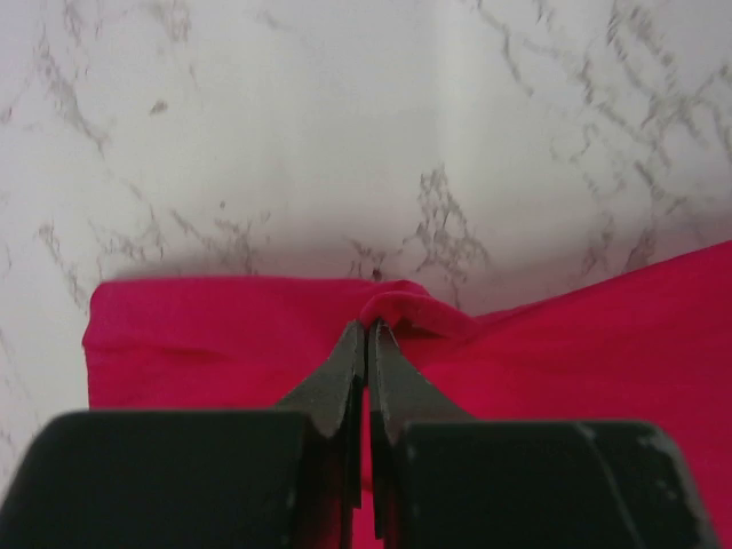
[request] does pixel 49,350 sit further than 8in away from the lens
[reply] yes
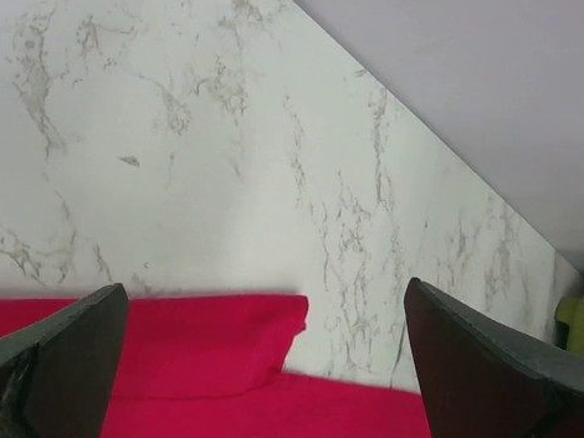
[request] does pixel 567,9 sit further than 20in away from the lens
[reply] no
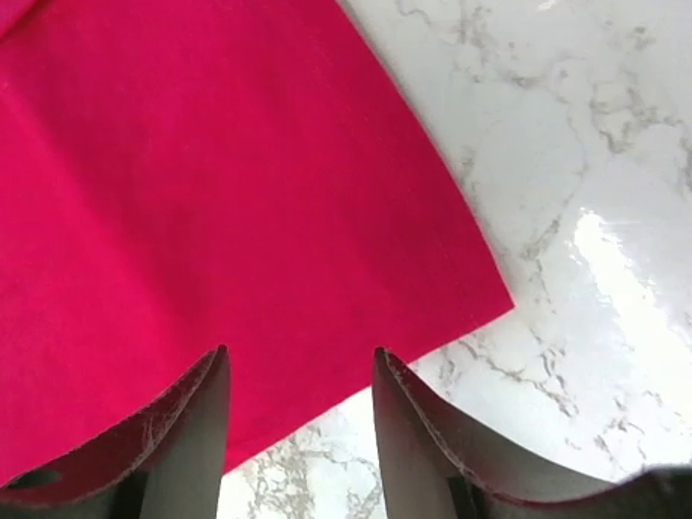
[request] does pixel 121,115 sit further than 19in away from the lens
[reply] no
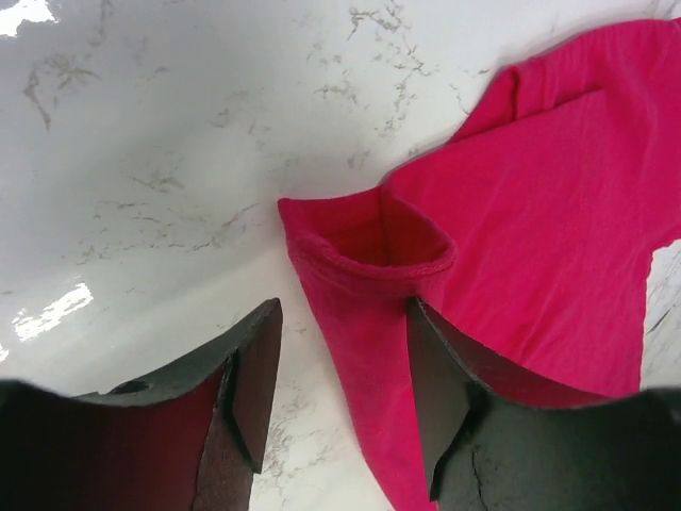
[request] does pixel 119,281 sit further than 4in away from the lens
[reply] yes
